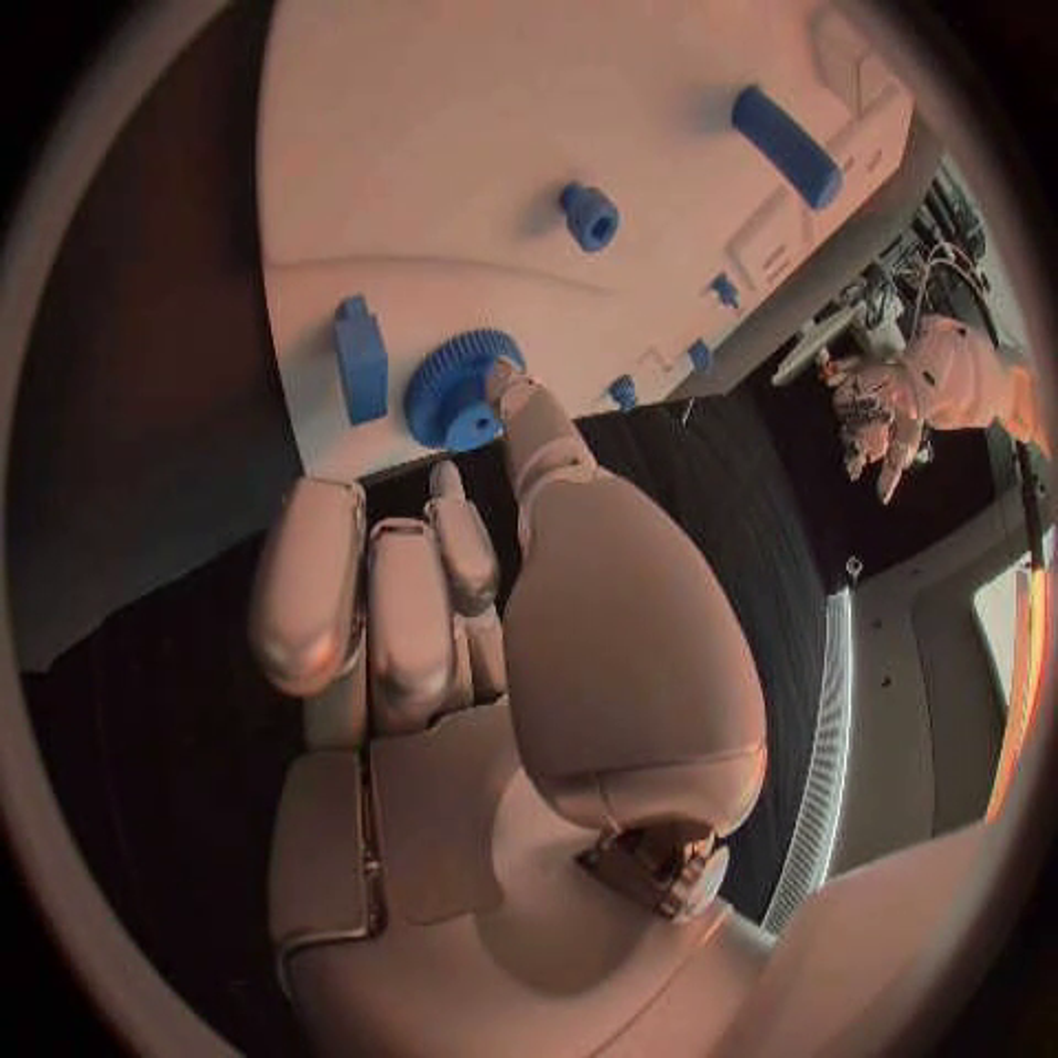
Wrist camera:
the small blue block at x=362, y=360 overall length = 1.3 in
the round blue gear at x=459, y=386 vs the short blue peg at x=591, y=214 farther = the round blue gear
